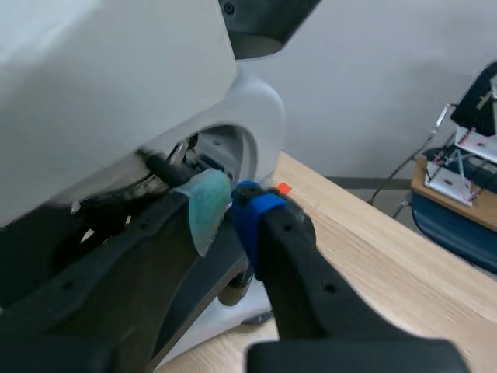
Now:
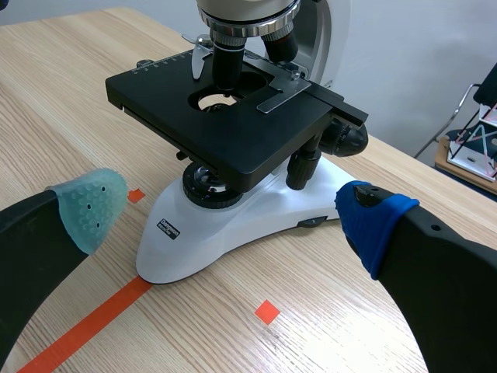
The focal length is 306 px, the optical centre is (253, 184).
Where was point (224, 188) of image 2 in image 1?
hidden
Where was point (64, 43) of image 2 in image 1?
out of view
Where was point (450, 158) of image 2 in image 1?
[427, 182]
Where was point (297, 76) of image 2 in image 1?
hidden
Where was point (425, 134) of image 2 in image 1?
[403, 150]
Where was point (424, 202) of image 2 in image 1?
[391, 271]
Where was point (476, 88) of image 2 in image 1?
[453, 108]
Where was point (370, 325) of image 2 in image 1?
out of view
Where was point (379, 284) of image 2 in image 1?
out of view
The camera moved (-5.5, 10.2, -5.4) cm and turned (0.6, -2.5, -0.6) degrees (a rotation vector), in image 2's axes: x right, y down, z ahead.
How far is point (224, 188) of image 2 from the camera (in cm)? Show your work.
In image 1: hidden, so can't triangulate
Estimated depth ≈ 30.0 cm
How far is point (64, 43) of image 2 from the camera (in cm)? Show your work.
In image 1: out of view, so can't triangulate
Estimated depth ≈ 62.2 cm
